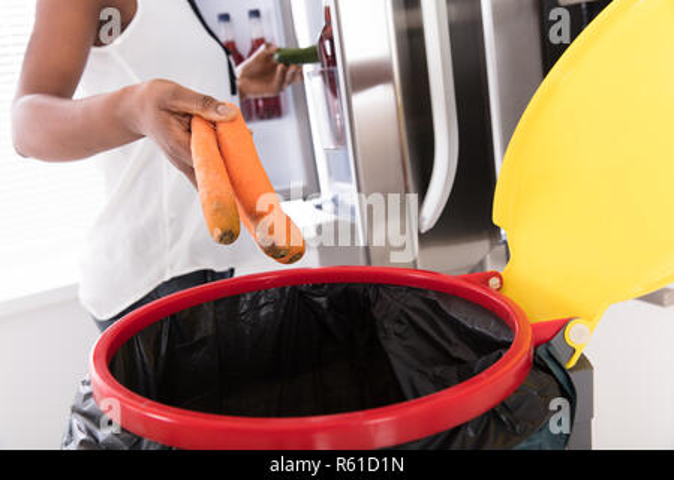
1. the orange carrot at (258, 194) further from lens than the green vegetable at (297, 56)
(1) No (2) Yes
(1)
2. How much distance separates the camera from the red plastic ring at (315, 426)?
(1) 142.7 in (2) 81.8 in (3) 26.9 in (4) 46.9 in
(3)
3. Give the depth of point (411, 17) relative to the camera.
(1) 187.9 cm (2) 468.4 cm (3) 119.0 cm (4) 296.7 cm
(3)
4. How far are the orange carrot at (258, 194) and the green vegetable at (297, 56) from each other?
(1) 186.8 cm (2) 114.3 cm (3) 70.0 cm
(3)
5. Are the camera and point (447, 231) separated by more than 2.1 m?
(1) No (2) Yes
(1)
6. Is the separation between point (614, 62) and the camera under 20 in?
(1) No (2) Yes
(1)
